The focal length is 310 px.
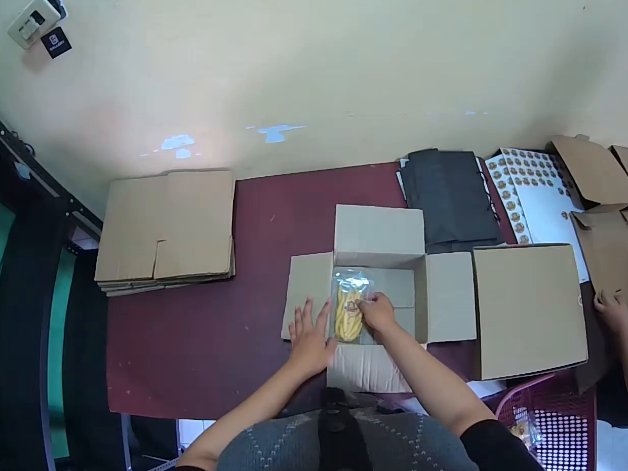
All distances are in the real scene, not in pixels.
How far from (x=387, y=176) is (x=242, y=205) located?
42.0 centimetres

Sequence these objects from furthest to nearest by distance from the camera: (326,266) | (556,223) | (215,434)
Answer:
1. (556,223)
2. (326,266)
3. (215,434)

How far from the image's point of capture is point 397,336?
52.2 cm

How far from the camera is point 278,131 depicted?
0.757m

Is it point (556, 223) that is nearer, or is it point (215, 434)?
point (215, 434)

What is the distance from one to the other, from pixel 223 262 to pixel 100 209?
18.26 inches

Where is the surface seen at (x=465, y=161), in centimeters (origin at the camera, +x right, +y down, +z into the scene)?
(44.9, -21.7, 82.8)

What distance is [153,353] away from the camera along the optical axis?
66.5 cm

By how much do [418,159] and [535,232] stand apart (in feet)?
1.402

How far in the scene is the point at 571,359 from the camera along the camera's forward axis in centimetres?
48.6

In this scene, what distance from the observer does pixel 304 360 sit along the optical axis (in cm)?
49.8

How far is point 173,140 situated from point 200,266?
333 millimetres

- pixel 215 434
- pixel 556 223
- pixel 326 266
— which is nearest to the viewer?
pixel 215 434

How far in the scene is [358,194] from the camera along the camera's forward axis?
0.832m

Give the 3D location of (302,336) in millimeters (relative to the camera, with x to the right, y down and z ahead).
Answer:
(-22, 189, 562)

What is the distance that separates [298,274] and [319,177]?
1.067 feet

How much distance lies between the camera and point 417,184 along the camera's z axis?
32.70 inches

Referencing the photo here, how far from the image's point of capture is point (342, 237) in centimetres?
66.7

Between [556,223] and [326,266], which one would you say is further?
[556,223]

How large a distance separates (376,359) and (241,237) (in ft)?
1.509

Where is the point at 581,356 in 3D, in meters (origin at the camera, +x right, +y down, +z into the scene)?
(0.627, 0.293, 0.482)

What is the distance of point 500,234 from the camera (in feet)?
2.452
